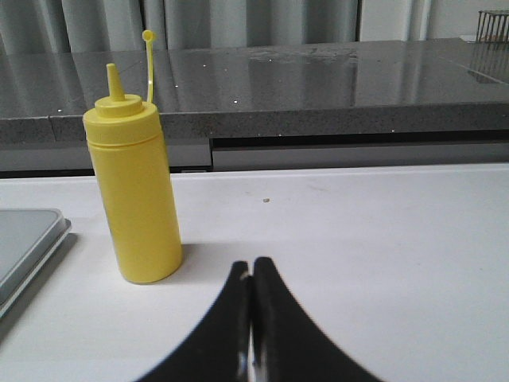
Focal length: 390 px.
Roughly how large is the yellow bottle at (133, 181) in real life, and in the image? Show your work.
Physical span ~ 19.5 cm
Endpoints: (109, 63), (154, 280)
Apparent span = sqrt((154 - 109)**2 + (280 - 63)**2) = 222 px
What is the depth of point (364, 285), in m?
0.352
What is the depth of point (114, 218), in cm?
33.5
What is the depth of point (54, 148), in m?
0.579
